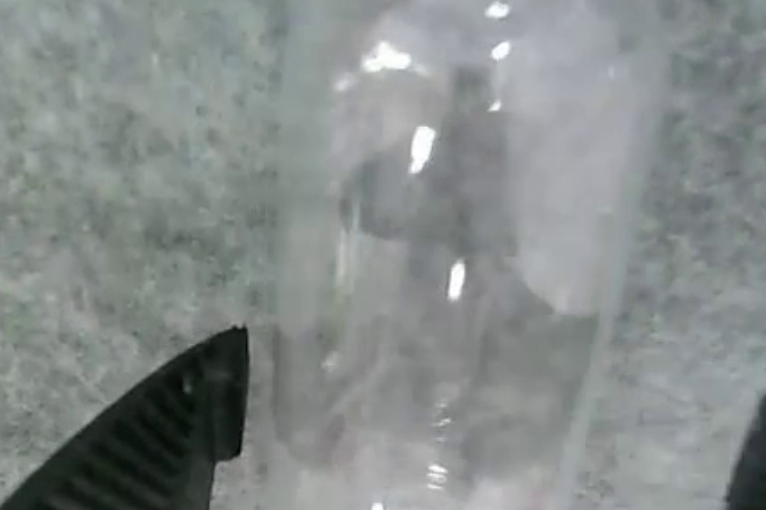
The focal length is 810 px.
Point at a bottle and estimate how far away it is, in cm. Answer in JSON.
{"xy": [476, 78], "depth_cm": 11.5}
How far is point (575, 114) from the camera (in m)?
0.119
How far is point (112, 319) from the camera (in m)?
0.133
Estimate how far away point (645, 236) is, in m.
0.128
